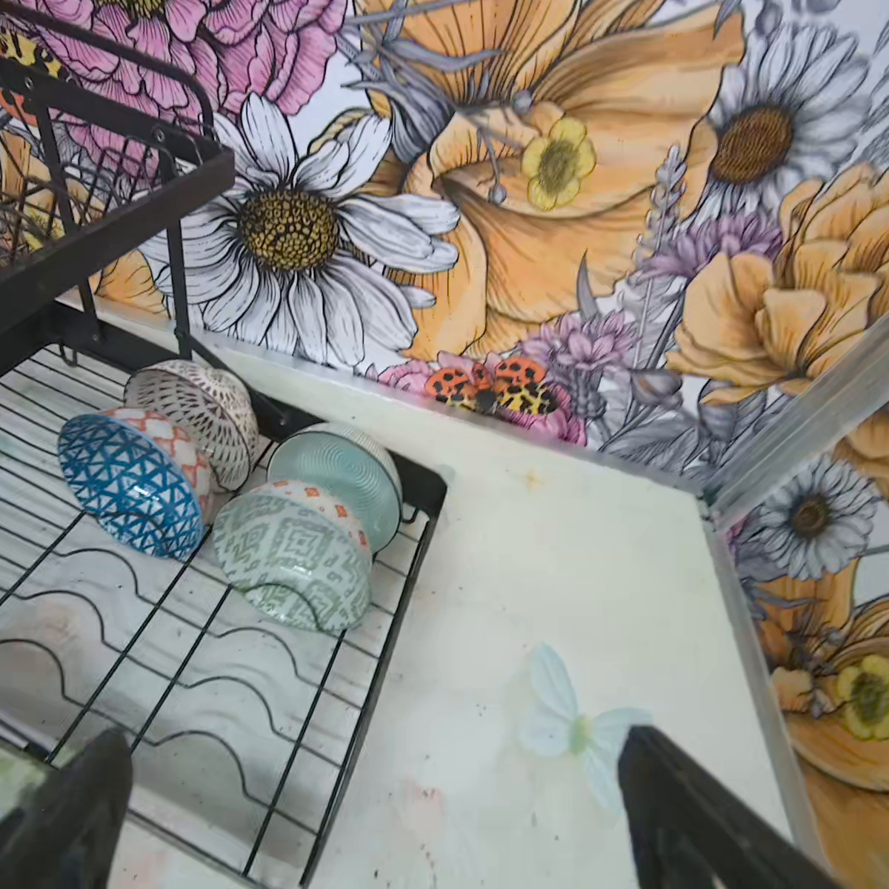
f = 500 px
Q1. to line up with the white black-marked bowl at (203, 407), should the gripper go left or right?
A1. left

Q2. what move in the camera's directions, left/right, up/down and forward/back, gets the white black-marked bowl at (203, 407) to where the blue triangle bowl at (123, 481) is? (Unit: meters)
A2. left: 0.074 m, down: 0.052 m, forward: 0.030 m

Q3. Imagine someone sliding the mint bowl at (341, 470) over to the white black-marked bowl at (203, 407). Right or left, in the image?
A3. left

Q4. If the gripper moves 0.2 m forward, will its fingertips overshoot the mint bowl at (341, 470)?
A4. nope

